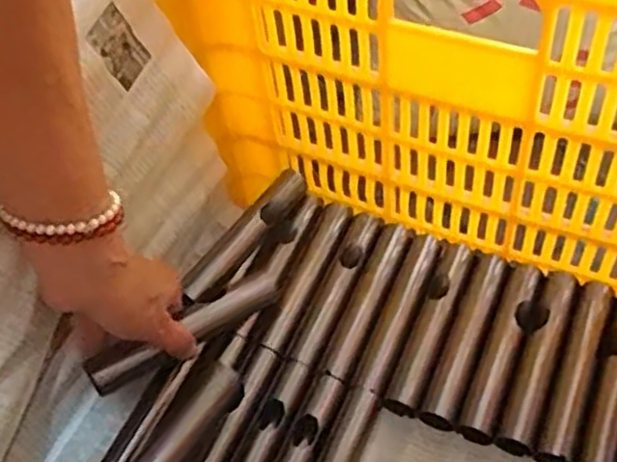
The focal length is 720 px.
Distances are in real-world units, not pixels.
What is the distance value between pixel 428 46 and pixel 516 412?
241mm

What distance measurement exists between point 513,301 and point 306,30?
241 millimetres

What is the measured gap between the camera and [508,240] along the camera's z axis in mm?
537

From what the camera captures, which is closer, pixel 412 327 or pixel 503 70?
pixel 503 70

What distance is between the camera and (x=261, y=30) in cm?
49.4

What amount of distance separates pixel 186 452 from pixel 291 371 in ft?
0.29

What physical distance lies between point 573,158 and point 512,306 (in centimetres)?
12.6

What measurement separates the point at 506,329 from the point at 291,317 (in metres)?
0.16

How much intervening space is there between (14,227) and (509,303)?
1.091 feet

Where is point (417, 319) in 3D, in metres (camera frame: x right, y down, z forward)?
(0.080, 0.065, 0.525)

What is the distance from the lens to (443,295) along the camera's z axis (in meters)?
0.54

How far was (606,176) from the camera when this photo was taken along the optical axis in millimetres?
444

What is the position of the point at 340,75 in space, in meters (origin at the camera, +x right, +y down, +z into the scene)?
(0.022, -0.105, 0.489)

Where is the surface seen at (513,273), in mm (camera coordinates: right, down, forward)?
(154, 32, 534)

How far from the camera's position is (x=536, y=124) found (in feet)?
1.44

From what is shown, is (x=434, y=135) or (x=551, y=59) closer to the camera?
(x=551, y=59)

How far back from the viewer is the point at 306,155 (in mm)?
571

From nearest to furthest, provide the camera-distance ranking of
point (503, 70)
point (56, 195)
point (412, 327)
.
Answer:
point (56, 195) → point (503, 70) → point (412, 327)

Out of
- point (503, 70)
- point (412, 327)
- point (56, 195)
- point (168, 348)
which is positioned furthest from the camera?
point (412, 327)

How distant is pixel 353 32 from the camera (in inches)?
17.88

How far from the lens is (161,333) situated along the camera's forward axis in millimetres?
455

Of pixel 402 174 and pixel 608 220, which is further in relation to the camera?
pixel 402 174

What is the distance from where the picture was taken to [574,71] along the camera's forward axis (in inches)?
15.75
